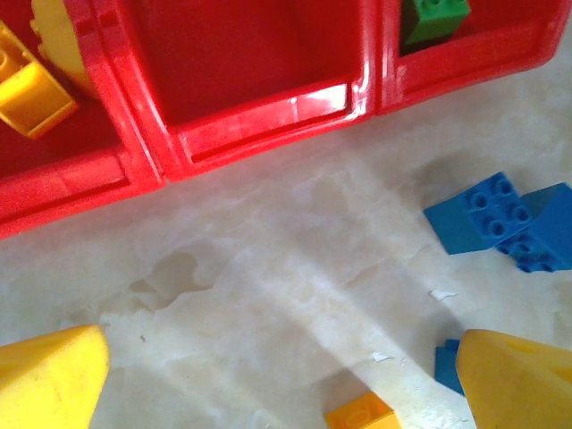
<question>Fingertips: closer than 11 centimetres to the blue lego seen at (487, 214)? Write 1 for yes and 0 for no.</question>
<answer>0</answer>
<question>how far do the fingers have to go forward to get to the small blue studded plastic brick seen at (541, 248)
Round it. Reply in plain English.</question>
<answer>Roughly 10 centimetres.</answer>
<question>Is the small blue studded plastic brick seen at (541, 248) to the gripper's left or to its right? Reply in plain English.</question>
<answer>Hmm, right.</answer>
